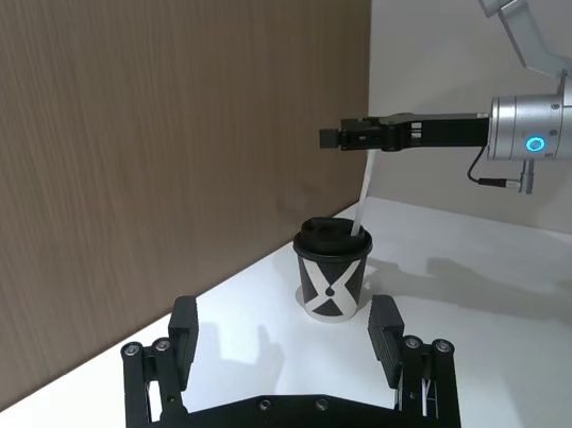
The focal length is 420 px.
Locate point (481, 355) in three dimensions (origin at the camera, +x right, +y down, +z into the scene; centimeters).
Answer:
(20.4, 14.8, 44.0)

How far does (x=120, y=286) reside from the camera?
46.1cm

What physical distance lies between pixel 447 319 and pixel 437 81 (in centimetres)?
43.8

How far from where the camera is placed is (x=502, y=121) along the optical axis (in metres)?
0.357

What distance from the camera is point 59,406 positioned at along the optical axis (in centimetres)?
38.3

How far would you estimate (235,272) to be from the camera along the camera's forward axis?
614 mm

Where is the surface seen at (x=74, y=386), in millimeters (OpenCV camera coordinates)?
(-213, 174, 406)

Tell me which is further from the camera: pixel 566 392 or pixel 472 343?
pixel 472 343

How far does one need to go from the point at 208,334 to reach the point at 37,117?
0.287m

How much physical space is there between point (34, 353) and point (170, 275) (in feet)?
0.556

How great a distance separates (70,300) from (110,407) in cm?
11.4

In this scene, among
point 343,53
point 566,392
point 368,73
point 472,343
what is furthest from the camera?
point 368,73

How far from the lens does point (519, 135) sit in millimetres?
355

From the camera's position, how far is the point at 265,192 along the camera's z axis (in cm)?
63.3

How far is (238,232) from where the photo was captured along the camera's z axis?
0.603 meters

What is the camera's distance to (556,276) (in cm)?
58.3

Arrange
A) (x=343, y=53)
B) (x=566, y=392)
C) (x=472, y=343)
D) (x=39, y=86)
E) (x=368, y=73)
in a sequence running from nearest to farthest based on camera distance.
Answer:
(x=39, y=86) → (x=566, y=392) → (x=472, y=343) → (x=343, y=53) → (x=368, y=73)

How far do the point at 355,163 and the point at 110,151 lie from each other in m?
0.533

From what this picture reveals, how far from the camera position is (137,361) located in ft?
0.496

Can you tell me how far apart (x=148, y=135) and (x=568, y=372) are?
0.491m

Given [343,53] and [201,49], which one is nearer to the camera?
[201,49]

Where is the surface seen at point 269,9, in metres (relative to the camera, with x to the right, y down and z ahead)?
(-0.022, -0.274, 0.562)

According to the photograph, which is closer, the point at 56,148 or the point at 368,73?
the point at 56,148
